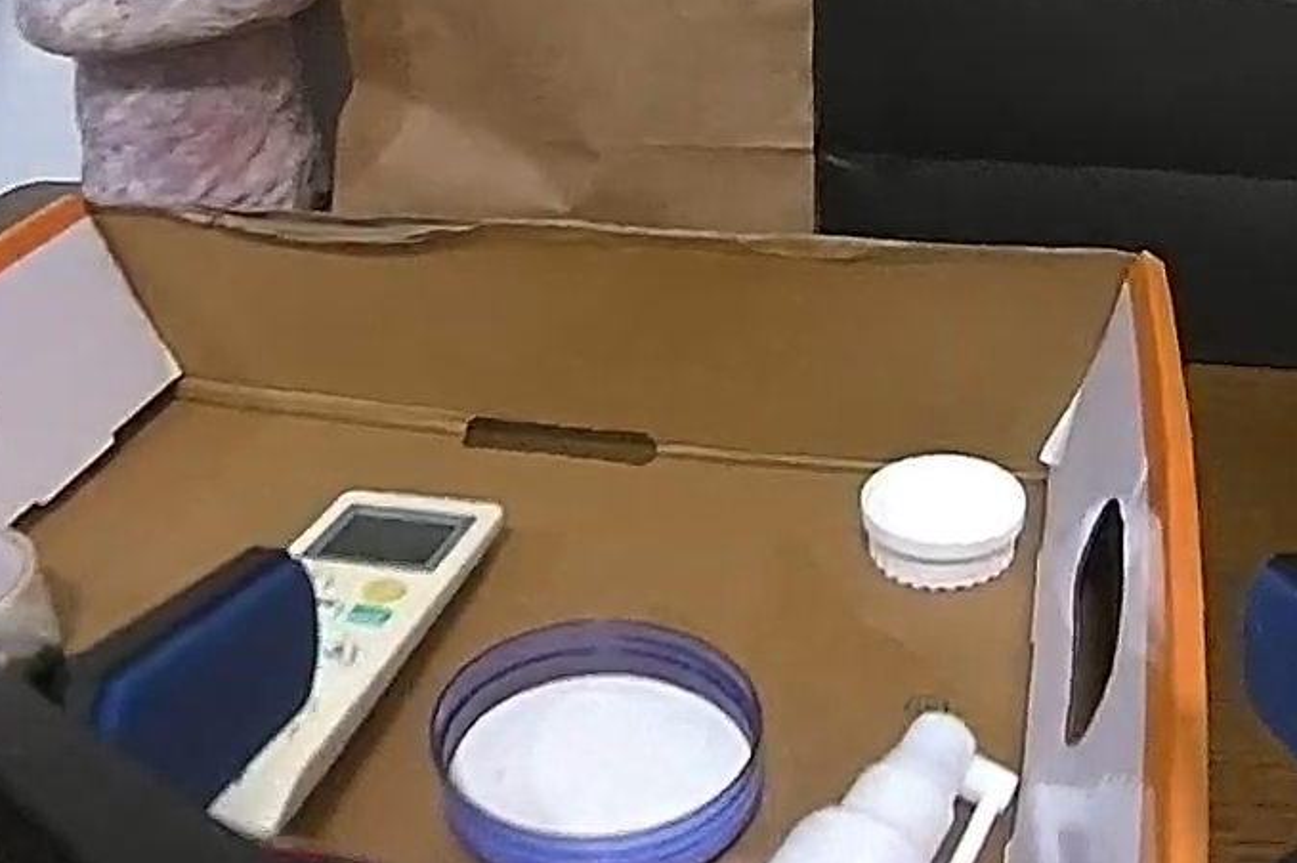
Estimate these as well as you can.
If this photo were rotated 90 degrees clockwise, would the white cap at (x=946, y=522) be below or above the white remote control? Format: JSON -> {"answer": "below"}
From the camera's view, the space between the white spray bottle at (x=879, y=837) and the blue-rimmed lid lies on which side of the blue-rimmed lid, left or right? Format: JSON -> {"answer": "right"}
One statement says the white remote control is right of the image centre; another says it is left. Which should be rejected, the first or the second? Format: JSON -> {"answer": "the first"}
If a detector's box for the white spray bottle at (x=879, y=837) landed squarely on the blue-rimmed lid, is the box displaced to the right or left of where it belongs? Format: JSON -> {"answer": "left"}
